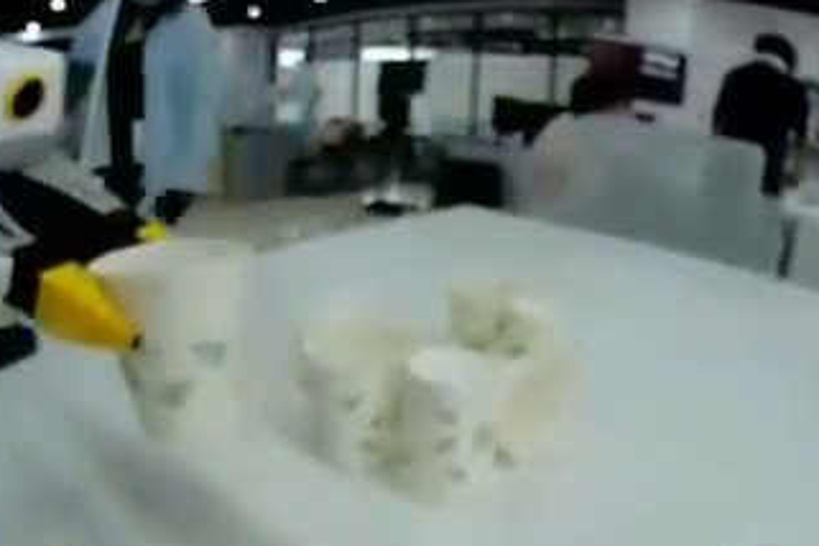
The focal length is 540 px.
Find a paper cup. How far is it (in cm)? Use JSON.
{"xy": [345, 358], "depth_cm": 32.9}
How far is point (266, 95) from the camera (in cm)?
534.3
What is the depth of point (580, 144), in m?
1.12
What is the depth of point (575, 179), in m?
1.14
